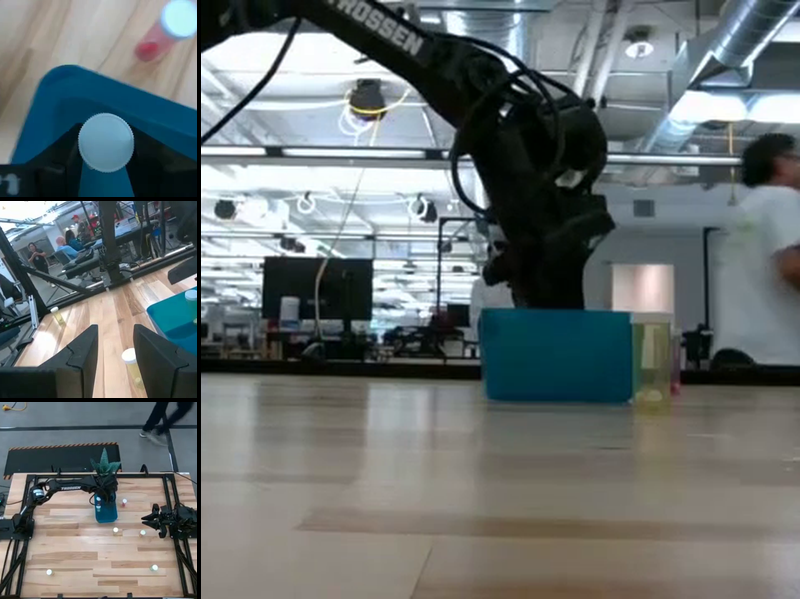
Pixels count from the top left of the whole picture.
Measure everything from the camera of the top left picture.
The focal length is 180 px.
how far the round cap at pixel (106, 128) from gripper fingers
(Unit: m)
It measures 0.029 metres.
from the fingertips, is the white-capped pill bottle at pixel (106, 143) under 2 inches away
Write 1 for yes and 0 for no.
1
